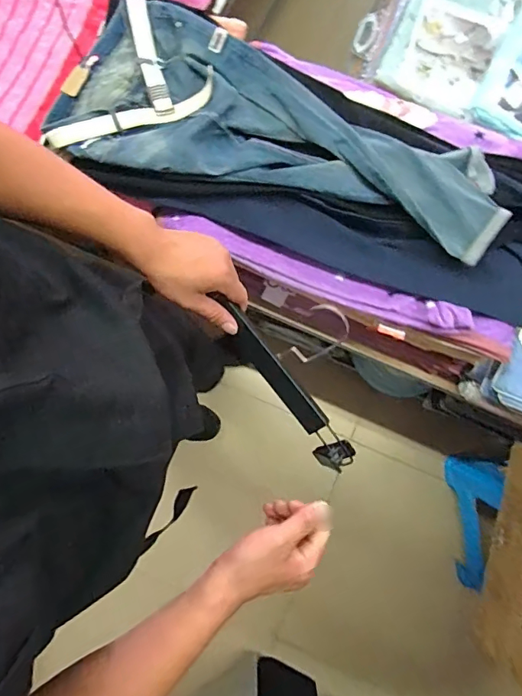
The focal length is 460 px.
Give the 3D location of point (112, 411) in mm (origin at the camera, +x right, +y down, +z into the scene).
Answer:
(-108, 42, 350)

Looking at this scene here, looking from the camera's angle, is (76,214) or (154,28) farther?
(154,28)

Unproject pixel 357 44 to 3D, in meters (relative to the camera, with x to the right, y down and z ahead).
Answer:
(0.240, -0.757, 1.051)

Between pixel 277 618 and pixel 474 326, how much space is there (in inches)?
41.83

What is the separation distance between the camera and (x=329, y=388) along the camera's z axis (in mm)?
1535

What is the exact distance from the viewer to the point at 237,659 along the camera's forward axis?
1405mm

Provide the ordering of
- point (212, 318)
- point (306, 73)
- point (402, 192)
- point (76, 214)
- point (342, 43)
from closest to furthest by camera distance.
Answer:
point (76, 214), point (212, 318), point (402, 192), point (306, 73), point (342, 43)

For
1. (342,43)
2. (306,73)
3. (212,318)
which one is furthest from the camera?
(342,43)

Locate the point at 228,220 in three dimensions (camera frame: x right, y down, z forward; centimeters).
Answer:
(-6.0, -25.0, 85.9)

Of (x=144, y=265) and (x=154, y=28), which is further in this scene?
(x=154, y=28)

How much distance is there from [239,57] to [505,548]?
113.2 centimetres

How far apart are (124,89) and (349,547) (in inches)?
60.98

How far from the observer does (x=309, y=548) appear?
50.0 cm

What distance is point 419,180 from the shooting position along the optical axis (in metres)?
0.80

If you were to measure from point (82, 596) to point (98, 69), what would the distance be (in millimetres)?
885

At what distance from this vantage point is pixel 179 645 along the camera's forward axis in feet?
1.50

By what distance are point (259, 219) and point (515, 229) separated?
1.531ft

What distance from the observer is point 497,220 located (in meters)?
0.78

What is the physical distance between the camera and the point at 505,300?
86.1 centimetres

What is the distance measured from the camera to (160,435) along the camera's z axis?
0.39 meters

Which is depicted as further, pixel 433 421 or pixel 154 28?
pixel 433 421

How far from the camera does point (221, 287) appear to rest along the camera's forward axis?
50.2 cm

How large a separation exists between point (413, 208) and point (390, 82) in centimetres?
37.8
